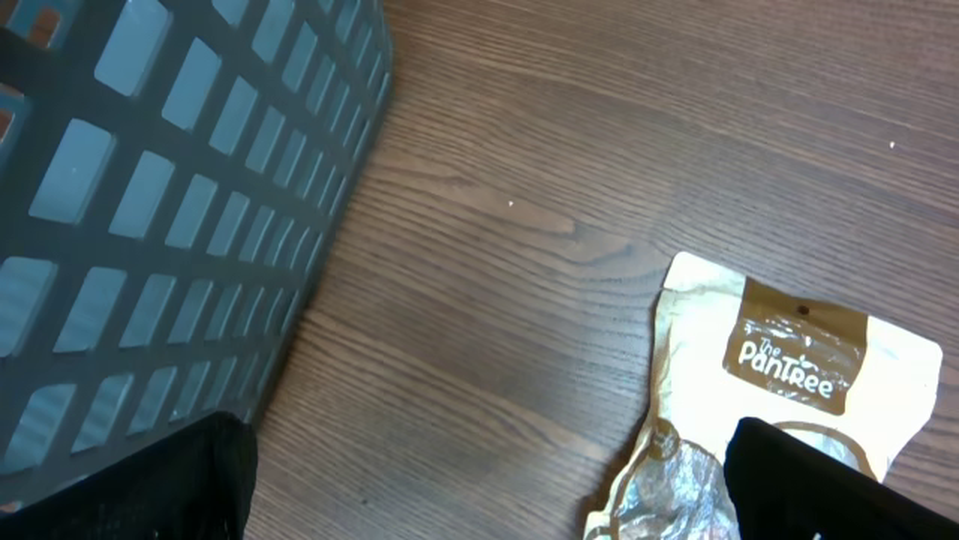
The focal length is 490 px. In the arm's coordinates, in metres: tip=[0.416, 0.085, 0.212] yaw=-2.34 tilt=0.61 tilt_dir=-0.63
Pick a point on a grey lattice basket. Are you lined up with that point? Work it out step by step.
Grey lattice basket: pixel (191, 107)
Going straight down, the gripper lands at: (511, 374)
Offset right in the picture ≈ -0.093 m
Offset up in the picture ≈ 0.091 m
Picture right, in the arm's axes = (cos(yaw), sin(yaw)) = (cos(-2.34), sin(-2.34)) = (-0.696, -0.718)
Picture up, in the arm's axes = (-sin(yaw), cos(yaw)) = (0.718, -0.696)
Move = offset right × picture right + offset up × picture up = -0.093 × (-0.696, -0.718) + 0.091 × (0.718, -0.696) = (0.130, 0.003) m
Goal = tip + move = (0.416, 0.085) + (0.130, 0.003) = (0.546, 0.088) m
Length of the move = √(0.130² + 0.003²) = 0.130 m
Lined up (within 0.02 m)? 0.130 ≥ 0.02, so no
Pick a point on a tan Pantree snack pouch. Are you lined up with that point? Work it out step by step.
Tan Pantree snack pouch: pixel (773, 357)
Going straight down, the gripper lands at: (511, 374)
Offset right in the picture ≈ 0.149 m
Offset up in the picture ≈ 0.012 m
Picture right, in the arm's axes = (cos(yaw), sin(yaw)) = (cos(-2.34), sin(-2.34)) = (-0.696, -0.718)
Picture up, in the arm's axes = (-sin(yaw), cos(yaw)) = (0.718, -0.696)
Move = offset right × picture right + offset up × picture up = 0.149 × (-0.696, -0.718) + 0.012 × (0.718, -0.696) = (-0.095, -0.115) m
Goal = tip + move = (0.416, 0.085) + (-0.095, -0.115) = (0.321, -0.030) m
Length of the move = √((-0.095)² + (-0.115)²) = 0.149 m
Lined up (within 0.02 m)? 0.149 ≥ 0.02, so no
